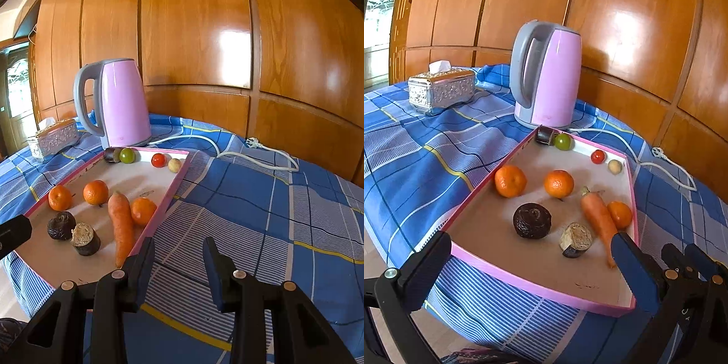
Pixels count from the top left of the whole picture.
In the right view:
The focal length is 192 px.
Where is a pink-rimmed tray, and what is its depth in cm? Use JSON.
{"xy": [501, 270], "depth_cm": 13.4}
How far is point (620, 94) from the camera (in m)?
0.485
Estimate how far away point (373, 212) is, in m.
0.192
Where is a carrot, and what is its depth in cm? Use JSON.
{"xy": [598, 220], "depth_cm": 21.1}
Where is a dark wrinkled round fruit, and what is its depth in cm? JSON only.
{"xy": [532, 219], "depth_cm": 19.2}
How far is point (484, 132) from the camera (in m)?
0.372
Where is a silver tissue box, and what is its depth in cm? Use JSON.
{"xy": [442, 91], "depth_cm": 41.1}
